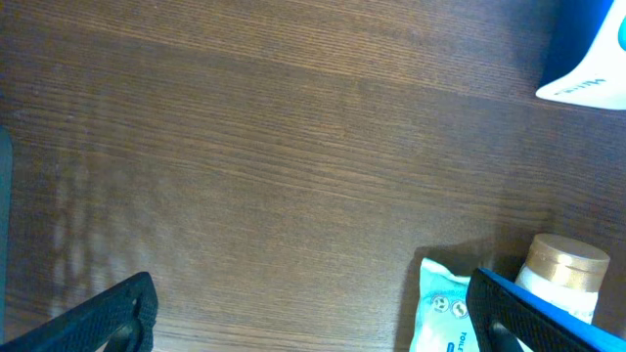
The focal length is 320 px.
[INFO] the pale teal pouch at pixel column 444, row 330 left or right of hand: right
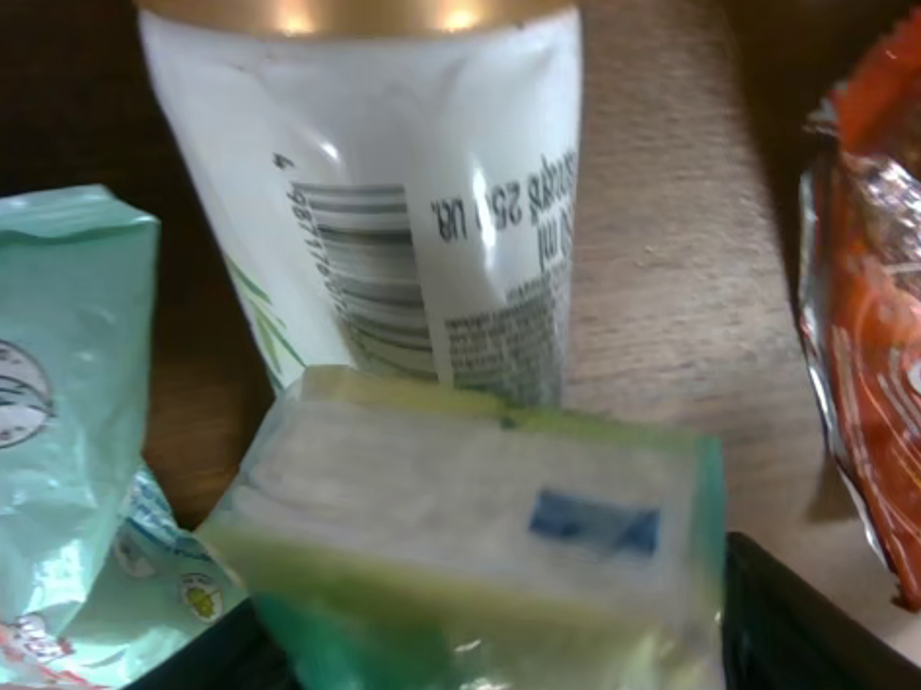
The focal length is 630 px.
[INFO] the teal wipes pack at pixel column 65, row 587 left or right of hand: left
